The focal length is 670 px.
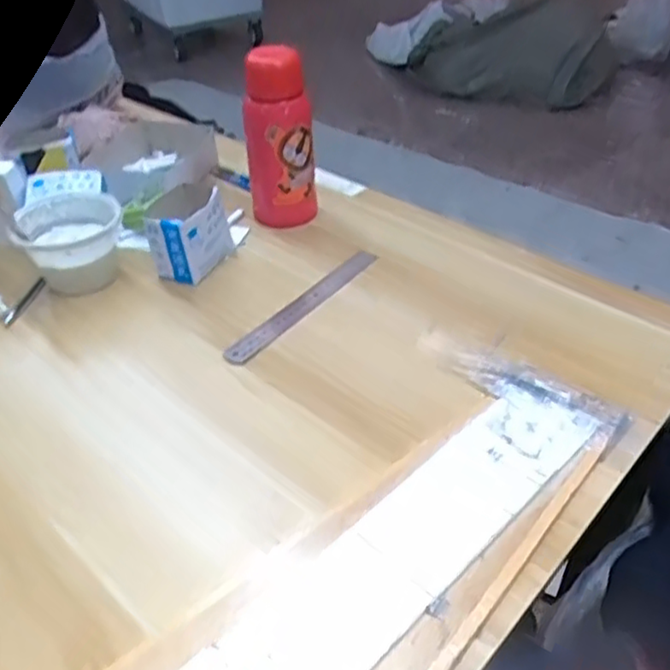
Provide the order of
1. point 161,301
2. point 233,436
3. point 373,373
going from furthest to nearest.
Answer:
point 161,301, point 373,373, point 233,436

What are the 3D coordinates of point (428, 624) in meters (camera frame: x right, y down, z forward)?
(0.059, 0.182, 0.425)

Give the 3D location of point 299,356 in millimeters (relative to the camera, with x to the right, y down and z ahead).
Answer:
(-33, 20, 634)

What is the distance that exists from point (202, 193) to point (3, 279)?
25.1cm

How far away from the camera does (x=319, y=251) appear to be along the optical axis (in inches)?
31.13

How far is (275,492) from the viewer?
1.686 ft

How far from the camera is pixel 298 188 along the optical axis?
803mm

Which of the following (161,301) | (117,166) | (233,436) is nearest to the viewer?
(233,436)

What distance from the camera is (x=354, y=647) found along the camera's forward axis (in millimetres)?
417

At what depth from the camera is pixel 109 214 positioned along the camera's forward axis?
29.95 inches

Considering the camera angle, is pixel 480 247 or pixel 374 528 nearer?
pixel 374 528

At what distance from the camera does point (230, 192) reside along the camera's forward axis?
93.0 cm

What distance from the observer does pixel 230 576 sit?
0.460m

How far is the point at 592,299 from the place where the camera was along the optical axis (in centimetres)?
69.5

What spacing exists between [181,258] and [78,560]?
0.342m

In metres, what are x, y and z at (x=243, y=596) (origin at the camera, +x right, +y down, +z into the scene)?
(-0.061, 0.174, 0.449)

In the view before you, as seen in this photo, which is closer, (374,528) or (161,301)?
(374,528)

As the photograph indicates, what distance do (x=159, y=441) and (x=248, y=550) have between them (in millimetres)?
135

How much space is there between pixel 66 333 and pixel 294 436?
274 mm

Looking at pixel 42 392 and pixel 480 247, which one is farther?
pixel 480 247

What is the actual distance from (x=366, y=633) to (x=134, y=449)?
0.798 feet

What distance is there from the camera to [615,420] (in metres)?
0.557

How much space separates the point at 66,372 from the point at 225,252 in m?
0.236
